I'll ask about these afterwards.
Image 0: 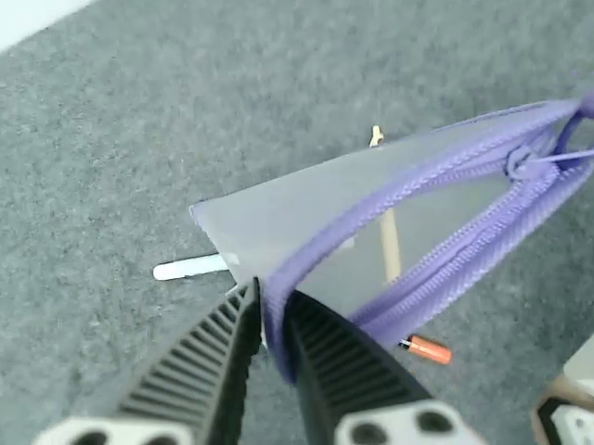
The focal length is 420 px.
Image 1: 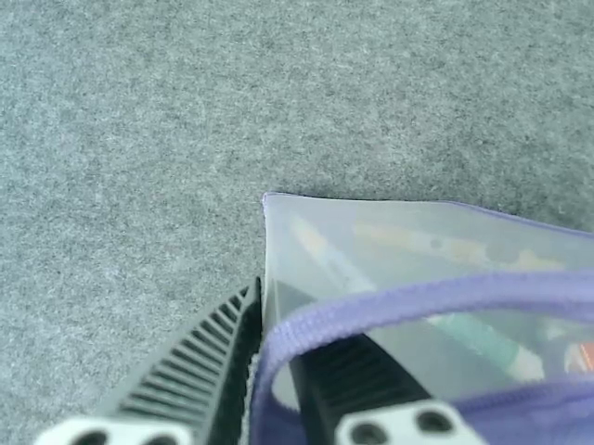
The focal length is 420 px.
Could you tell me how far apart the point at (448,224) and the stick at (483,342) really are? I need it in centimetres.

7.5 cm

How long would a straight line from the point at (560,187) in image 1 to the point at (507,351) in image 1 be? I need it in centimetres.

12.2 cm

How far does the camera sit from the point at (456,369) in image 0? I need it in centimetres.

26.6 cm

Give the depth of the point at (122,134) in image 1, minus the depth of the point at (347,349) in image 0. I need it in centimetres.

21.7 cm

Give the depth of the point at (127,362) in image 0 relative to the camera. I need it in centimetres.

27.8 cm

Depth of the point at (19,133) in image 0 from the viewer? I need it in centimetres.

35.5 cm

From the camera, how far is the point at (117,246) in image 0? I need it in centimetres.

31.0 cm

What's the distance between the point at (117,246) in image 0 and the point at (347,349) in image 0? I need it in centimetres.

25.7 cm

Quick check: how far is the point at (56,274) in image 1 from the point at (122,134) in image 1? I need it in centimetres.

11.1 cm

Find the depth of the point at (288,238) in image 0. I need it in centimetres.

27.5 cm

